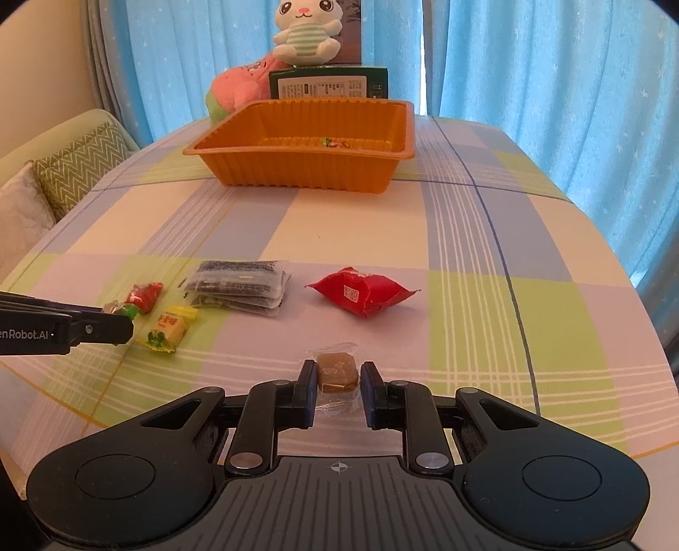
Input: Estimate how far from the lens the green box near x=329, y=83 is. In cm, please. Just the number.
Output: 45
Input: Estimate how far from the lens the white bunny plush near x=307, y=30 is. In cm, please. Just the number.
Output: 40
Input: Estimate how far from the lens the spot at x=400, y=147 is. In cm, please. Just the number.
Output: 37
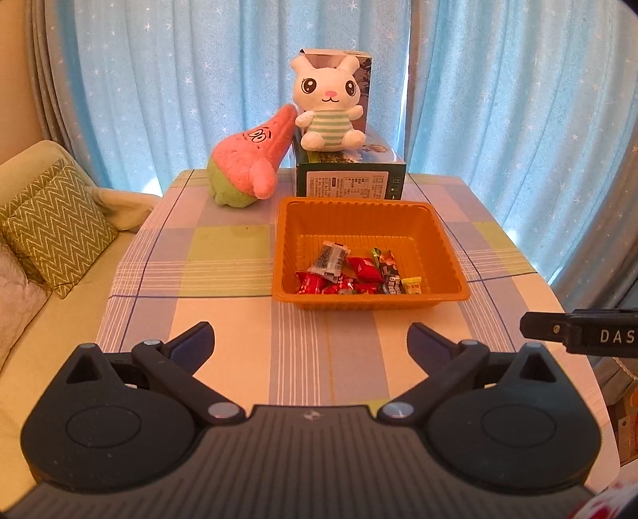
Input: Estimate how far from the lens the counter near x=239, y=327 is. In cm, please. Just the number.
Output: 40
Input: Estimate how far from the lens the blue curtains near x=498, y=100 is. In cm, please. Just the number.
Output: 63
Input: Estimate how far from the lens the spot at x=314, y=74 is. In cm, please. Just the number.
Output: 45
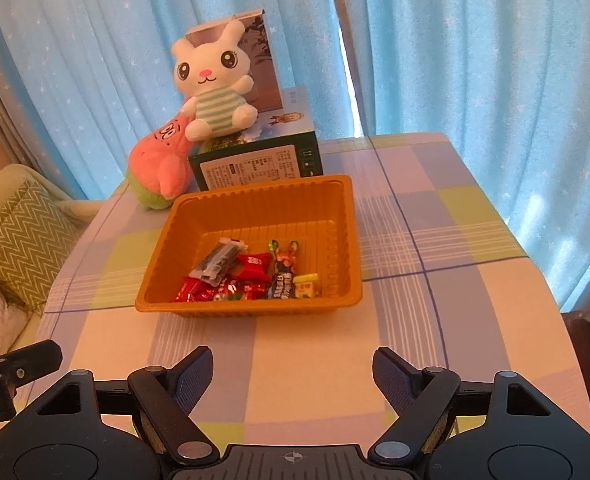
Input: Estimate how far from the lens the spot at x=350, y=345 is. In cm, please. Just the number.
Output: 36
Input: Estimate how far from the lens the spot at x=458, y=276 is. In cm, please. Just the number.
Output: 40
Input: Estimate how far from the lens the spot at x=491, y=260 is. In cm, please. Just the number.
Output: 40
